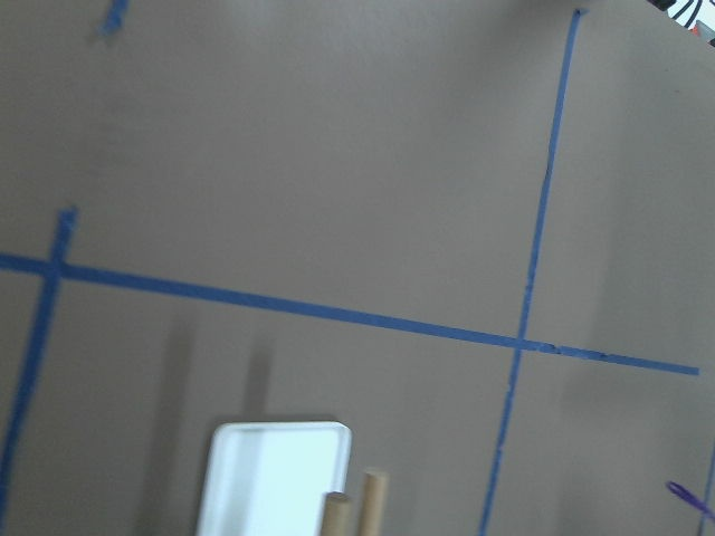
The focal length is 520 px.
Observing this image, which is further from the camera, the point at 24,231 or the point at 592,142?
the point at 592,142

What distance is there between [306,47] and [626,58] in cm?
40.0

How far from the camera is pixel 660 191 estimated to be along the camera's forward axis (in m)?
0.620

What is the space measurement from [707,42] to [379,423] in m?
0.660

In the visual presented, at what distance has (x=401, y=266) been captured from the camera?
45.2 cm

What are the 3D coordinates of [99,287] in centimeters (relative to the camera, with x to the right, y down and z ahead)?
(-17.2, 1.1, 34.5)

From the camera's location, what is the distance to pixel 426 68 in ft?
1.546

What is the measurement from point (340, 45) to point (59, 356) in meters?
0.317

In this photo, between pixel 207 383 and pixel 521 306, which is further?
pixel 521 306

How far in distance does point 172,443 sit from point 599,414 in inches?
17.22

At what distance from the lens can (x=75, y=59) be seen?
1.125 ft

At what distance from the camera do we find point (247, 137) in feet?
1.292

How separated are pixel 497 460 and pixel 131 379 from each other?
0.337m

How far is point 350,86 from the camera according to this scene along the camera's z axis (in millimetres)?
435

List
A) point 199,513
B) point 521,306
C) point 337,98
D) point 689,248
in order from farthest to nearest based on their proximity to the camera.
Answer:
point 689,248 → point 521,306 → point 337,98 → point 199,513

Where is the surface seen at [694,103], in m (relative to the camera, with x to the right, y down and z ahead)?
(0.428, -0.214, 0.658)

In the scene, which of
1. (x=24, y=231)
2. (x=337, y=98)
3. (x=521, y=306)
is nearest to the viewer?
(x=24, y=231)

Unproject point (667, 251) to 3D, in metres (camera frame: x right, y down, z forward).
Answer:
(0.370, -0.023, 0.621)

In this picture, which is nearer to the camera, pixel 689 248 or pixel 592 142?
pixel 592 142

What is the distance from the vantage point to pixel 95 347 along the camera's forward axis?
0.343 m

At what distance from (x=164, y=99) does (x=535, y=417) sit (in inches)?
17.25

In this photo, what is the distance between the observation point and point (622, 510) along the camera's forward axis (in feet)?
1.879

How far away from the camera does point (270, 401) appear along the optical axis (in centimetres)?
39.7
